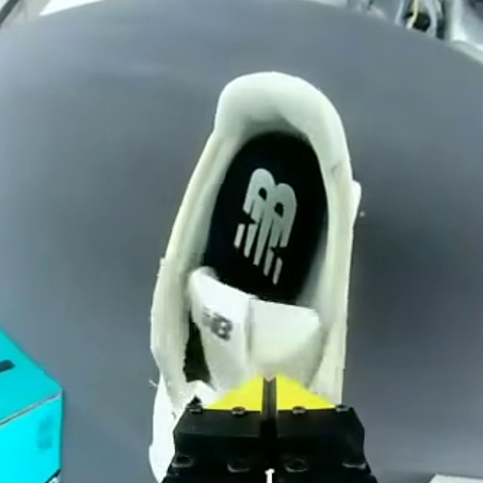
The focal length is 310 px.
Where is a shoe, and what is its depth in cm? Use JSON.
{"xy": [229, 321], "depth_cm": 11.3}
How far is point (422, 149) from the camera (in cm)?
19.5
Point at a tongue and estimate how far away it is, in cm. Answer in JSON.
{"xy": [253, 336], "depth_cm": 11.5}
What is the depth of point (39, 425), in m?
0.186
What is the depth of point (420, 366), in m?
0.195
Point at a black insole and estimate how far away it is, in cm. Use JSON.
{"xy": [269, 208], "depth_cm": 16.5}
